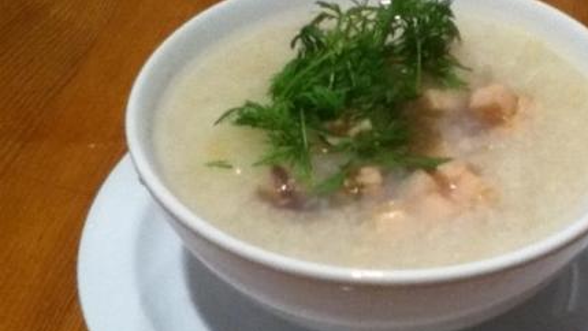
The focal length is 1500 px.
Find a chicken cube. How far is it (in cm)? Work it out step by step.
Pixel: (494, 103)
Opposite edges: (469, 101), (518, 104)
Apparent span = sqrt((518 - 469)^2 + (104 - 101)^2) = 49 px
Actual span ≈ 1.7 cm
Depth = focal length * actual span / apparent span = 1500 * 1.7 / 49 = 52.0 cm
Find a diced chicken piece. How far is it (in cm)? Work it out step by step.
Pixel: (461, 183)
Opposite edges: (438, 167), (484, 199)
Apparent span = sqrt((484 - 438)^2 + (199 - 167)^2) = 56 px
Actual span ≈ 1.8 cm
Depth = focal length * actual span / apparent span = 1500 * 1.8 / 56 = 48.2 cm
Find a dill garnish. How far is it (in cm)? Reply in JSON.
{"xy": [356, 85], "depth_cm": 49.5}
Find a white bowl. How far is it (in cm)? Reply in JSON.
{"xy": [384, 286], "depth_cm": 42.2}
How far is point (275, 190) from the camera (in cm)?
47.8
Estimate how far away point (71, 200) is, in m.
0.564
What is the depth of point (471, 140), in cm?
50.3
